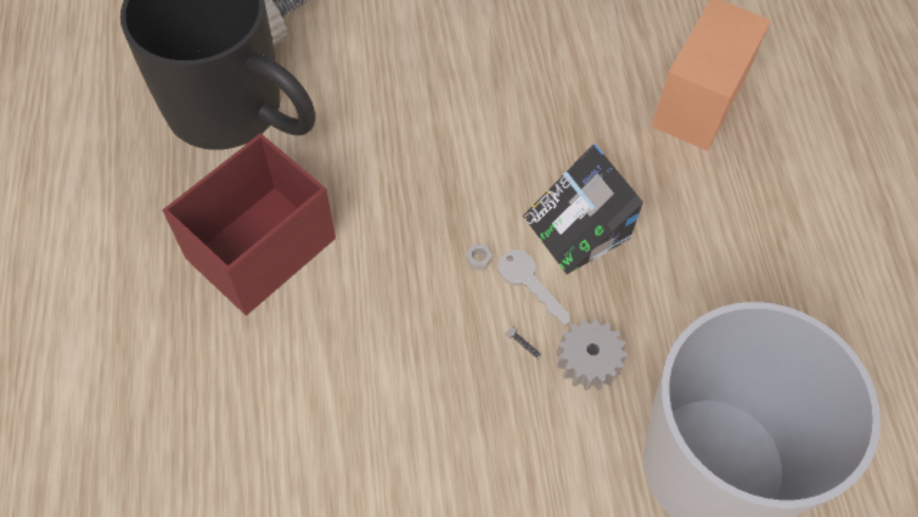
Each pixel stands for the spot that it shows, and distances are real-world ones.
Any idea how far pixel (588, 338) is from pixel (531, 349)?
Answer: 3 centimeters.
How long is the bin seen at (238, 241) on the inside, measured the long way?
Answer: 6 centimeters.
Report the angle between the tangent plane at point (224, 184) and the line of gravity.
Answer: 0°.
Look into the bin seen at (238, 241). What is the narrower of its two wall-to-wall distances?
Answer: 5 centimeters.
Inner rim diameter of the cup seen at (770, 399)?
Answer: 9 centimeters.
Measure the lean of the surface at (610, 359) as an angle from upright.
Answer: 89°.
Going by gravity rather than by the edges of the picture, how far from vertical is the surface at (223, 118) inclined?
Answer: 3°.
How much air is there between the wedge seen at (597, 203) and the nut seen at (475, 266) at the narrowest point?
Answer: 3 centimeters.
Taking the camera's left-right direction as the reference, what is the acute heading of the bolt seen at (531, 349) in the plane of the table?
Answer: 44°.
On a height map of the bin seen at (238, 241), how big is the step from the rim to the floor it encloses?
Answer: 5 centimeters.
